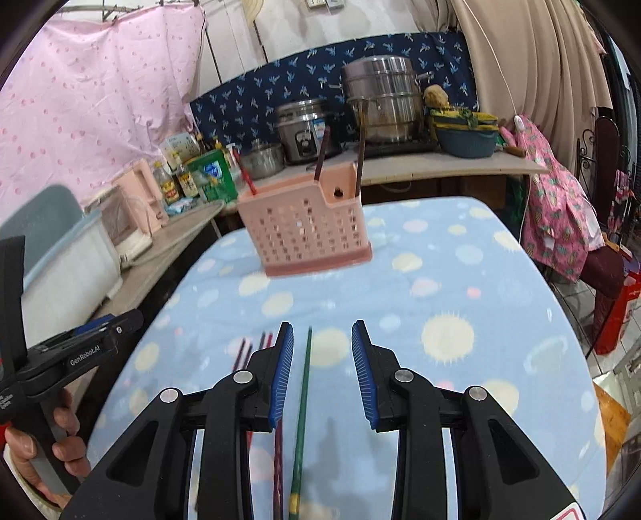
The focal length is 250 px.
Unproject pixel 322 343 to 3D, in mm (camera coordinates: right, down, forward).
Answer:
(0, 88, 286)

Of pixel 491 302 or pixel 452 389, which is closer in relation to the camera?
pixel 452 389

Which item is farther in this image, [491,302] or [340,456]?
[491,302]

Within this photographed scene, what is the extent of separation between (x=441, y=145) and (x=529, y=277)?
63.3cm

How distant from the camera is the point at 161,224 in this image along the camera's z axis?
2.336 feet

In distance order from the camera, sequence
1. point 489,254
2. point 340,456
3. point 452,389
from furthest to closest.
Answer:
point 489,254 > point 452,389 > point 340,456

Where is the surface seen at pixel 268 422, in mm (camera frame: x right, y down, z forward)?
(-16, 46, 63)

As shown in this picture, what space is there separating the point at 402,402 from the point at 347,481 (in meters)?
0.164

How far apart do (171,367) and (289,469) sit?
24.1 centimetres

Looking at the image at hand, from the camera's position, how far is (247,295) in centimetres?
39.9

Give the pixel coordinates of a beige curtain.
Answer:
[533,60]

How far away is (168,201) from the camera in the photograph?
94.0 cm

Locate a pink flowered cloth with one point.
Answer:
(557, 208)

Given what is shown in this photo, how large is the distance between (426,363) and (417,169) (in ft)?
1.882

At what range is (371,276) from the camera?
35.9 centimetres

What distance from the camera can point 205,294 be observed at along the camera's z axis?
43.5cm

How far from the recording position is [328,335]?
293mm

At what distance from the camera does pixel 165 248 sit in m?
0.515

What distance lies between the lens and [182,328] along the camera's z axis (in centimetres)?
37.0
